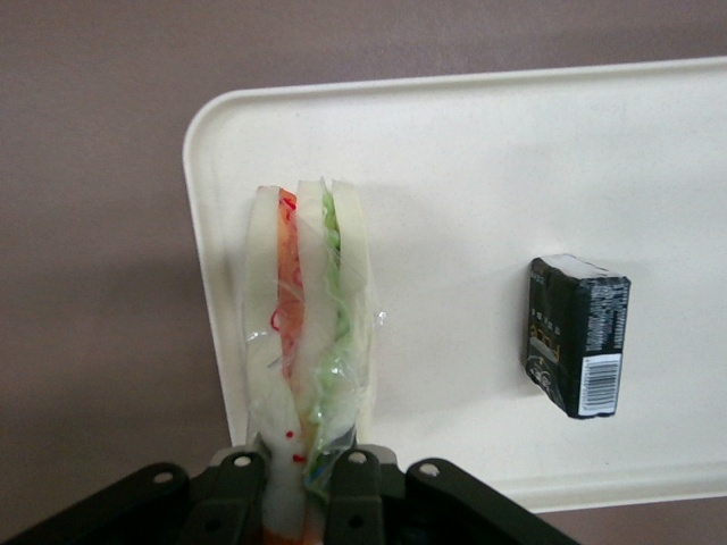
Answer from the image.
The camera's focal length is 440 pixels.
The distance between the camera and the sandwich seen at <309, 341> comes out to 0.139 meters.
The 3D distance between the point at <225, 343> and the sandwich seen at <309, 341> comes to 0.132 meters.
The camera sees the point at <255, 32> at a depth of 0.218 meters.
The distance from the camera to the point at <78, 148> is 0.229 meters.
Measured from the camera, the point at <315, 377> is 0.133 meters away.
Seen from the camera, the point at <208, 472> lies at a depth of 0.113 meters.
Going straight from the point at <315, 377> to the point at <255, 32> covers 0.179 meters.
